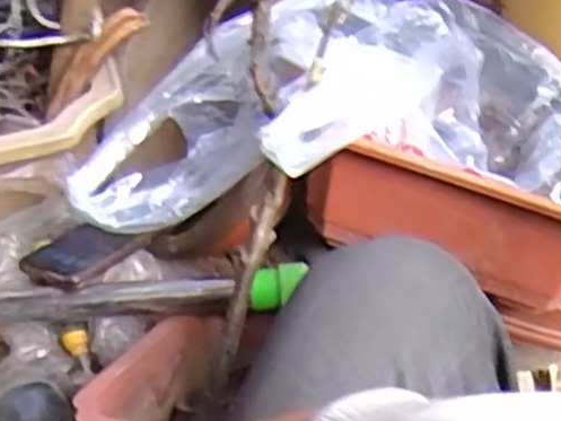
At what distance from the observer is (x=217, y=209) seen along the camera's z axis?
626 mm

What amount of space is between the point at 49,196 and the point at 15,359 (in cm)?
14.1

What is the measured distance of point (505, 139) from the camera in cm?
63.4

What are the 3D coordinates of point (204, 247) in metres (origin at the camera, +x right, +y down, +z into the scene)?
(-0.060, 0.030, 0.641)

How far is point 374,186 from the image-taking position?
0.568 meters

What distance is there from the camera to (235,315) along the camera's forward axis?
0.552 metres

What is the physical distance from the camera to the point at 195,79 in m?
0.613

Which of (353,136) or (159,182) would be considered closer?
(353,136)

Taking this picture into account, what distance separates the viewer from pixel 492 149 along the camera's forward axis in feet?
2.108

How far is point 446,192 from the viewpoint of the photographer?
55.3 cm

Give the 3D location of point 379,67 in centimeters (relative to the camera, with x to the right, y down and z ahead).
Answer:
(7.3, -10.5, 57.3)

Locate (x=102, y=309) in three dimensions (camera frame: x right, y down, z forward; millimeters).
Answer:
(-137, 77, 627)

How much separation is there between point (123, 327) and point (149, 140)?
162mm

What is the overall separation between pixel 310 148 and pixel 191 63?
0.160 m

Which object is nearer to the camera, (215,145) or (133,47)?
(215,145)

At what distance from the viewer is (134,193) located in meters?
0.586

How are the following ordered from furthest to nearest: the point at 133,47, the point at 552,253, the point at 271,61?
1. the point at 133,47
2. the point at 271,61
3. the point at 552,253

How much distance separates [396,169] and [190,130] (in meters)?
0.170

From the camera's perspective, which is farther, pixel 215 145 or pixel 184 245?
pixel 184 245

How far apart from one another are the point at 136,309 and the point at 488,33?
1.192ft

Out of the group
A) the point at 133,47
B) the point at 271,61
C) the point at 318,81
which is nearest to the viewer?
the point at 318,81

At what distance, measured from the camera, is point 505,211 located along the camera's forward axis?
548 millimetres

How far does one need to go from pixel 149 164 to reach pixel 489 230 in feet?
0.861
